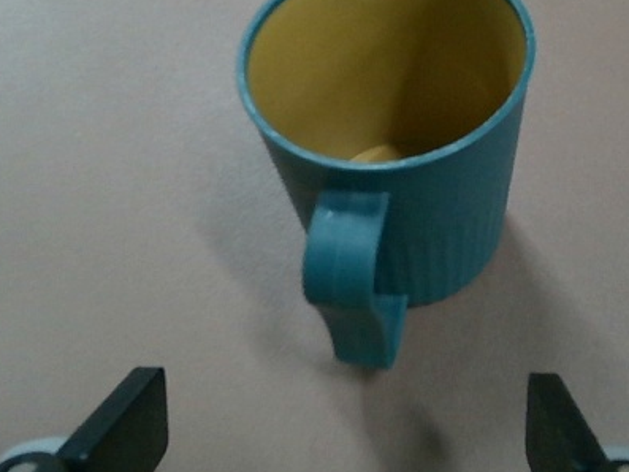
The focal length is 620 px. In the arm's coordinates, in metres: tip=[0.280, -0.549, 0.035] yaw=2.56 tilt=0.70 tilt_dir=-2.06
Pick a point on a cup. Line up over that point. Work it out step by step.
Cup: pixel (387, 64)
Going straight down, the gripper lands at: (367, 440)
Gap right in the picture ≈ 0.012 m
Gap up in the picture ≈ 0.119 m
Picture right, in the arm's axes = (cos(yaw), sin(yaw)) = (cos(2.56), sin(2.56)) = (-0.836, 0.549)
Picture up, in the arm's axes = (-sin(yaw), cos(yaw)) = (-0.549, -0.836)
Move = gap right · picture right + gap up · picture up = 0.012 · (-0.836, 0.549) + 0.119 · (-0.549, -0.836) = (-0.075, -0.093) m
Goal = tip + move = (0.280, -0.549) + (-0.075, -0.093) = (0.205, -0.642) m
Length of the move = √((-0.075)² + (-0.093)²) = 0.119 m
Lined up before the move (within 0.02 m)? 0.119 ≥ 0.02, so no
